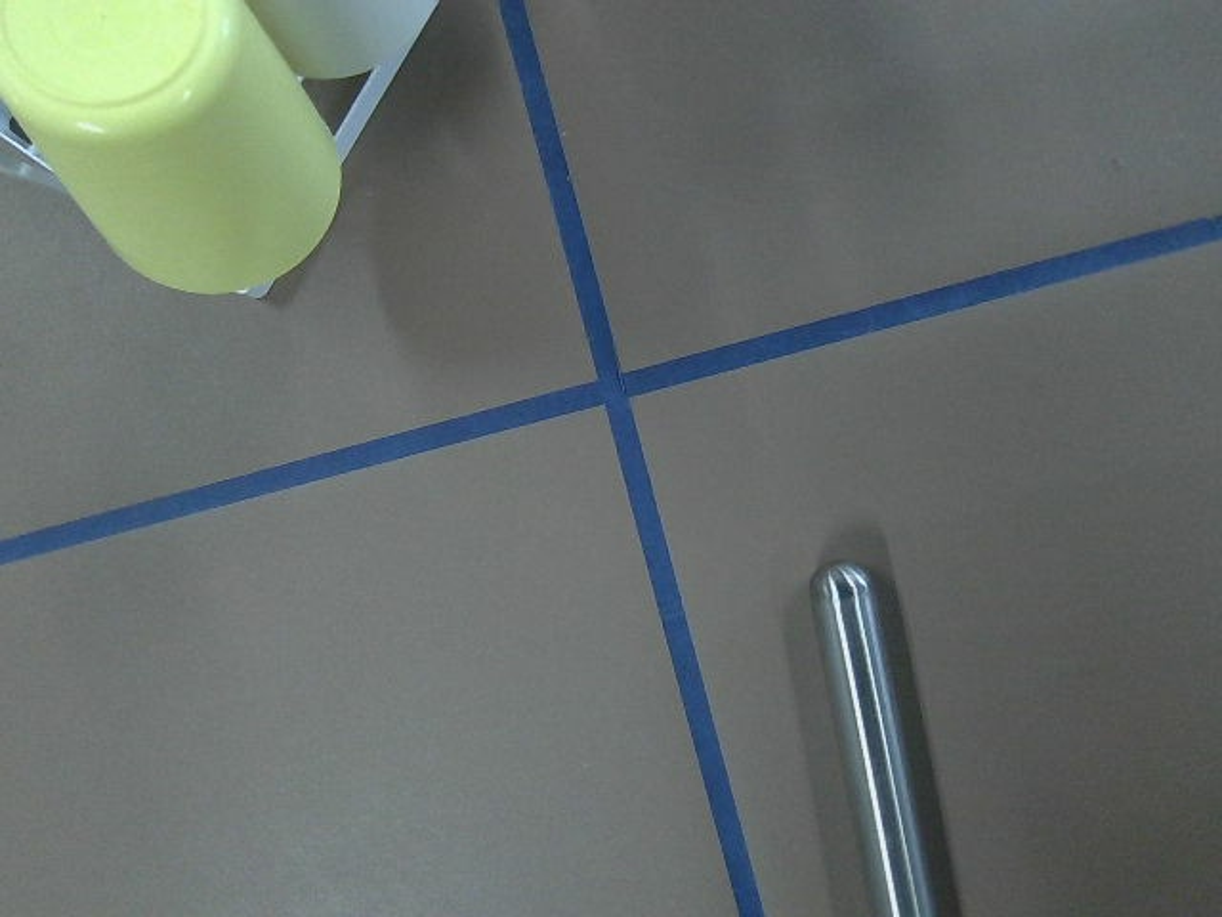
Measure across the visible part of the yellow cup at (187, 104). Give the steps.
True size ≈ 6.2 cm
Edges: (70, 189), (271, 44)
Size in pixels = √((271 − 70)² + (189 − 44)²) = 248 px
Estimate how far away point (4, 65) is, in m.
0.196
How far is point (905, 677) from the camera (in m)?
0.347
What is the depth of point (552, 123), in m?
0.345
